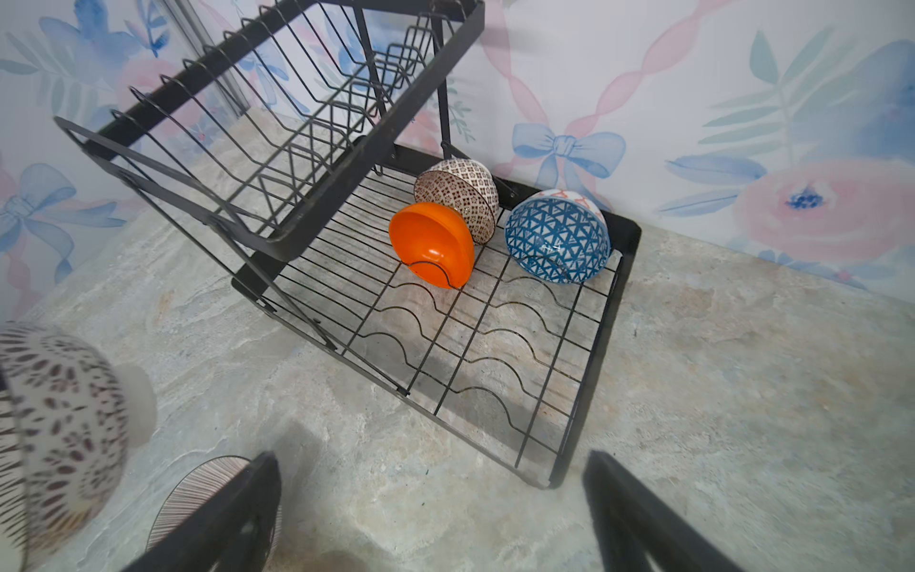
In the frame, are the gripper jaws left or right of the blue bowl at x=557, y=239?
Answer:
Left.
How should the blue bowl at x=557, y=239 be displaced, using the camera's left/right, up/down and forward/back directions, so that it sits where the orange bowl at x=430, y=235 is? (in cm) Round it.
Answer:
Left by 14 cm, up by 1 cm, forward by 5 cm.
